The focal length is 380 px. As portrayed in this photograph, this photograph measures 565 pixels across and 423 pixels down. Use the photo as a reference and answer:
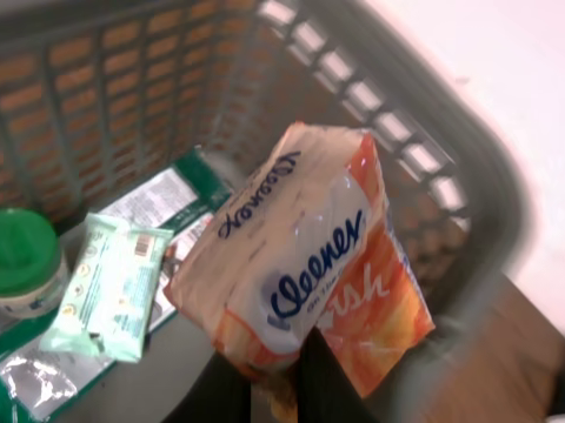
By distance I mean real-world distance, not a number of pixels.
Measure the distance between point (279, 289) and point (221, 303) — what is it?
0.41 inches

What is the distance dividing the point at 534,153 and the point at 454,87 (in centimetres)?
13.6

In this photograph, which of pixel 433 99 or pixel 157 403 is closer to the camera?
pixel 433 99

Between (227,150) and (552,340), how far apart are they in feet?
1.93

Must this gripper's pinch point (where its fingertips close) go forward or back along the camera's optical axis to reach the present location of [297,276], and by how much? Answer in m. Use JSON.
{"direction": "back", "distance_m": 0.025}

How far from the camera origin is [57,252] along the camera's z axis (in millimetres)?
300

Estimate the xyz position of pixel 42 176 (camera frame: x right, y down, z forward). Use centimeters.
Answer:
(-20.3, -3.0, 31.6)

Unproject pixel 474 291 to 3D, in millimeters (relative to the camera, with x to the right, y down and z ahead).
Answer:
(110, 46, 222)

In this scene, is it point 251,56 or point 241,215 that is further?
point 251,56

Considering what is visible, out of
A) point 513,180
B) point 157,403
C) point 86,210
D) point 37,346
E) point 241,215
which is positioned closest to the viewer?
point 241,215

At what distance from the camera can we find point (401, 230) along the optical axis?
340mm

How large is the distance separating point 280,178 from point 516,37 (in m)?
0.51

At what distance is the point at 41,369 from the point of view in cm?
32.0

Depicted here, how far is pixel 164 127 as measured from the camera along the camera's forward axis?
15.19 inches

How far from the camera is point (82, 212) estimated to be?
386 millimetres

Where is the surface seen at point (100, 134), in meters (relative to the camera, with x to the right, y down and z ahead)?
(-0.158, -0.067, 0.326)

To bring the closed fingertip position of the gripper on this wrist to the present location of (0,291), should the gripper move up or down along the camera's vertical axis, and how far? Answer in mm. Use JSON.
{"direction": "down", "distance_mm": 26}

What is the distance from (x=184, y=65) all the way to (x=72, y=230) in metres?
0.20

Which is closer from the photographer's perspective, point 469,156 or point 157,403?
point 469,156

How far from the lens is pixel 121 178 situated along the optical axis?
1.308ft

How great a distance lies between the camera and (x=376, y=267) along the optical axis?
0.321ft

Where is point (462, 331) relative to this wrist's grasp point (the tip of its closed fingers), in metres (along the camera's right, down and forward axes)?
(0.099, 0.030, 0.109)

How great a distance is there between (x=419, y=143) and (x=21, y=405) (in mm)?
391

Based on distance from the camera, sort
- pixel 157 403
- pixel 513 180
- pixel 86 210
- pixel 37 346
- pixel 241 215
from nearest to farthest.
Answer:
pixel 241 215 → pixel 513 180 → pixel 37 346 → pixel 157 403 → pixel 86 210

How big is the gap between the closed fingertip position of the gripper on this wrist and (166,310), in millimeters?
314

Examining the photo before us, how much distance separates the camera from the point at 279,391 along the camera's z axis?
3.13 inches

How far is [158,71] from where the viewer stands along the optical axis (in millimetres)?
314
